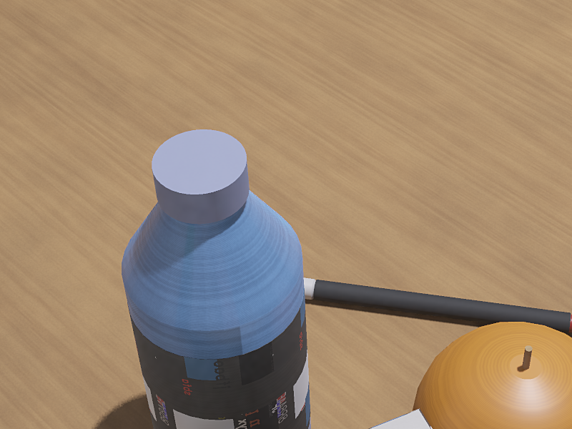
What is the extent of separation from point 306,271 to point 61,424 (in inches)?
5.09

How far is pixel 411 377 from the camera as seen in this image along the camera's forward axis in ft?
1.66

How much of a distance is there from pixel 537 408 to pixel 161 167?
0.15 metres

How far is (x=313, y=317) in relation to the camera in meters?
0.53

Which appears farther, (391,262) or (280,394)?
(391,262)

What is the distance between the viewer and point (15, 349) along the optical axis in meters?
0.53

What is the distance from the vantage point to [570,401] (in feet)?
1.36

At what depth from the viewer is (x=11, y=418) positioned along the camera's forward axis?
1.642 feet

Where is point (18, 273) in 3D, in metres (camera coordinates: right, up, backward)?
(-0.123, -0.027, -0.557)

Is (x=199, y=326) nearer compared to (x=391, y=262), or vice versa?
(x=199, y=326)

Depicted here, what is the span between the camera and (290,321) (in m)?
0.41

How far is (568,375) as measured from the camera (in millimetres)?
420

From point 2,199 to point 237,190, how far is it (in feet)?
0.81

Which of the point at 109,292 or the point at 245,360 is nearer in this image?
the point at 245,360

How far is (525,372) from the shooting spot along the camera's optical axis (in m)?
0.42

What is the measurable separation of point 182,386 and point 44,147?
23.7 centimetres

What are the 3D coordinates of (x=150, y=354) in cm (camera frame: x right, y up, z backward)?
(-4.7, -4.8, -41.7)

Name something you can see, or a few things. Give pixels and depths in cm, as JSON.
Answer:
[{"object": "pen", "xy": [433, 304], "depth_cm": 52.3}]
